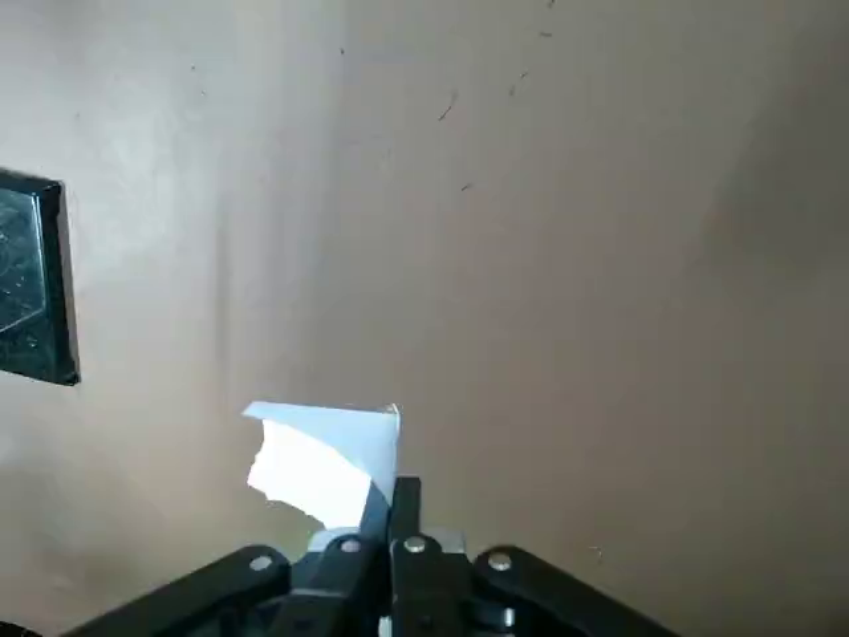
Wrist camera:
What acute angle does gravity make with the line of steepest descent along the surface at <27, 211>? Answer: 89 degrees
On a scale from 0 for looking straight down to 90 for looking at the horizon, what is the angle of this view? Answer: 26 degrees
